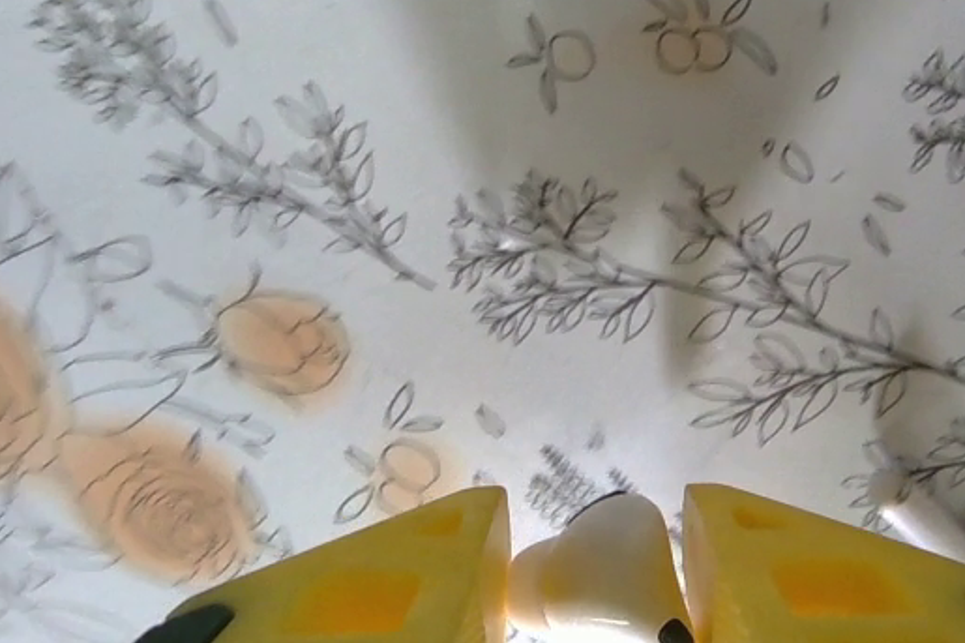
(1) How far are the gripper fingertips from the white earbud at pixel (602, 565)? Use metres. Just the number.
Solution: 0.006
